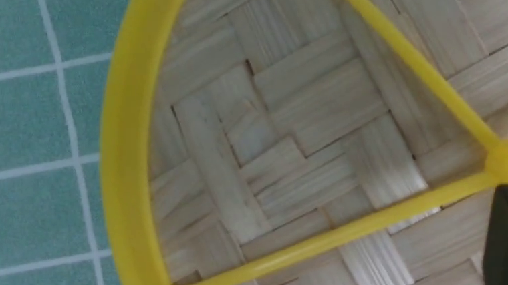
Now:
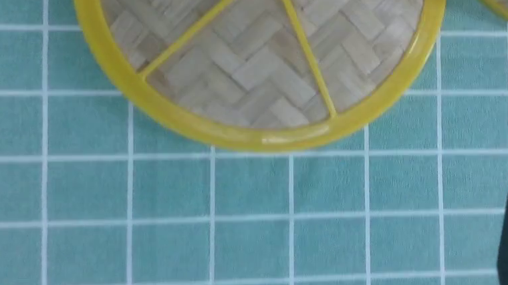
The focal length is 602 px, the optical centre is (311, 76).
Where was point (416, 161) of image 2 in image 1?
out of view
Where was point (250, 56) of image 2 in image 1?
out of view
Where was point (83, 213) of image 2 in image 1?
out of view
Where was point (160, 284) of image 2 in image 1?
out of view
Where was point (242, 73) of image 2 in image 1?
out of view
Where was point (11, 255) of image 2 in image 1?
out of view
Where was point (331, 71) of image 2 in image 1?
out of view
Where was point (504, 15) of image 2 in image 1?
out of view
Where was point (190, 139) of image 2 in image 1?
out of view
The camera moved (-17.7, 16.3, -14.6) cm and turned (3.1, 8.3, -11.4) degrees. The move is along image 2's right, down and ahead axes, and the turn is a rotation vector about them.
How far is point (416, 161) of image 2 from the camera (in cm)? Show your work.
Same point in image 1: out of view, so can't triangulate
Depth ≈ 37.8 cm
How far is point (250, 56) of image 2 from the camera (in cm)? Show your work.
Same point in image 1: out of view, so can't triangulate
Depth ≈ 33.9 cm
